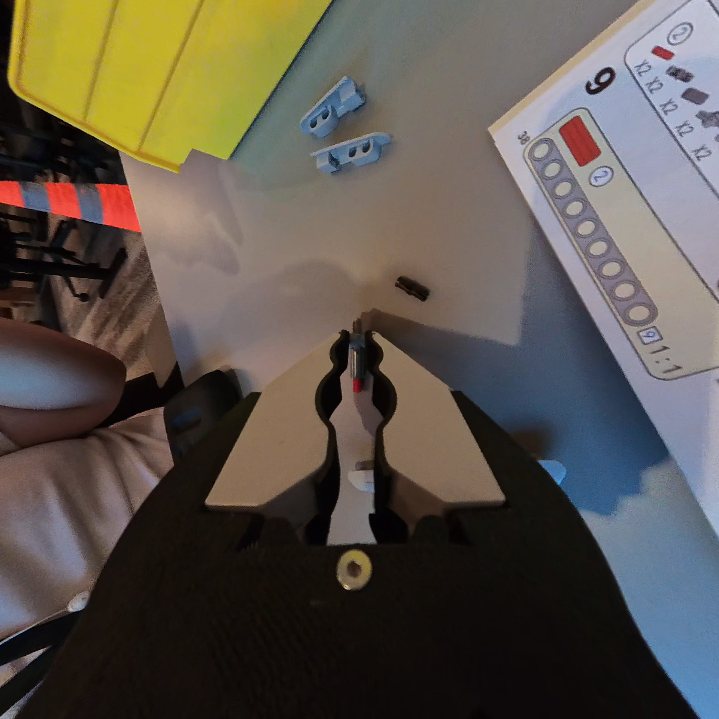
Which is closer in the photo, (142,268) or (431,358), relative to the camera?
(431,358)

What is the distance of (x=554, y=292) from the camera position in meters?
0.109

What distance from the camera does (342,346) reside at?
12.6 centimetres

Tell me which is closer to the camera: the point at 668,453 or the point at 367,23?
the point at 668,453

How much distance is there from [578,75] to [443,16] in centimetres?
6.4

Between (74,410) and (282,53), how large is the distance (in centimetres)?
39.7

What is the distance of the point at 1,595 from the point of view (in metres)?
0.223

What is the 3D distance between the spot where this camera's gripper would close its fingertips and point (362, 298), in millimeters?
19

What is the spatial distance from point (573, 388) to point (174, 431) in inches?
10.87

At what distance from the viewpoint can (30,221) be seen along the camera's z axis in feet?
8.901

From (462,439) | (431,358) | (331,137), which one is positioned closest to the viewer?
(462,439)

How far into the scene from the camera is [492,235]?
4.70 inches

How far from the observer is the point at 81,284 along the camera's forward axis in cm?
264.5

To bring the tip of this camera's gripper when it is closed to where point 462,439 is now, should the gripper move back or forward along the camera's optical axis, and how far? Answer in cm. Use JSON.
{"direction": "back", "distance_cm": 7.4}

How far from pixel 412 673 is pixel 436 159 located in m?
0.158

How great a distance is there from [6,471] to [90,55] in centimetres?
33.9

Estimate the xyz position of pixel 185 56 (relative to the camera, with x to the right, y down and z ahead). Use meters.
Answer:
(-0.083, -0.144, 0.143)

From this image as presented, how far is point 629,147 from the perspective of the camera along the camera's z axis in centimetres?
9.3

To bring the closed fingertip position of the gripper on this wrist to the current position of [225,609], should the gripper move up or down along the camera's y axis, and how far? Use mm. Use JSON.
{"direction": "down", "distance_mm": 51}

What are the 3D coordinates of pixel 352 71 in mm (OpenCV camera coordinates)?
(-3, -142, 148)

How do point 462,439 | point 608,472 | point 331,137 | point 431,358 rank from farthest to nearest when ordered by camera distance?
point 331,137 > point 431,358 > point 608,472 > point 462,439

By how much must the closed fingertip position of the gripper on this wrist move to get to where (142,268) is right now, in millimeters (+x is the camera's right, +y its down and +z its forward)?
(-1404, -578, 1801)

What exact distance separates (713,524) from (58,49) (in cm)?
27.5

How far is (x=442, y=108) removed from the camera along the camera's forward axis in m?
0.126

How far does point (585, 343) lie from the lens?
105mm

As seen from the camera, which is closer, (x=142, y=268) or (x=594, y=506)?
(x=594, y=506)

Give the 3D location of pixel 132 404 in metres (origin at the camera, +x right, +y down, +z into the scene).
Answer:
(-0.394, 0.078, 0.523)
